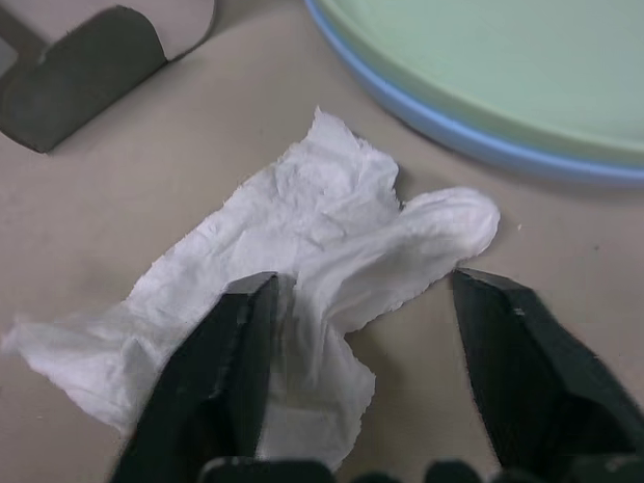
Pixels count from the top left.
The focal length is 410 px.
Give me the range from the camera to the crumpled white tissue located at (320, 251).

About 0.104 m.

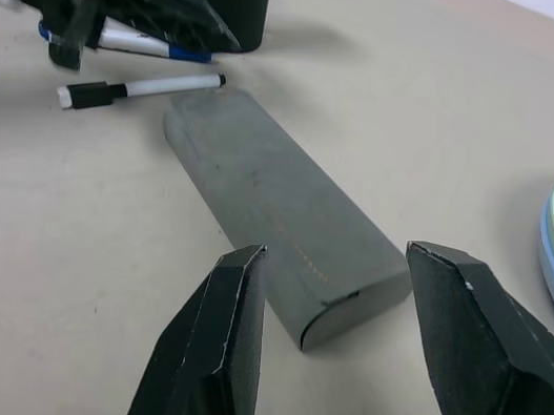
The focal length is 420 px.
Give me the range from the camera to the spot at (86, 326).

About 0.155 m.

